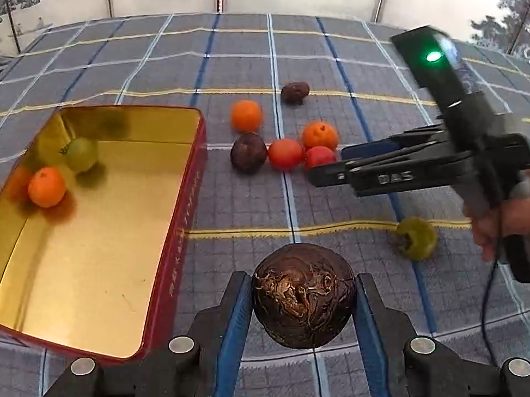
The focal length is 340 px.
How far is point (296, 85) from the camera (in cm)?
39.5
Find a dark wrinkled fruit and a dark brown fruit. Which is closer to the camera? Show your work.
Dark wrinkled fruit: at (303, 286), depth ≈ 10.3 cm
Dark brown fruit: at (248, 153), depth ≈ 30.9 cm
Compare the depths: 10.3 < 30.9
Answer: dark wrinkled fruit
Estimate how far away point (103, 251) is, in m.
0.246
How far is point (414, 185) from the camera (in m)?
0.203
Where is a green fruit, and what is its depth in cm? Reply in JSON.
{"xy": [81, 153], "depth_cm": 27.8}
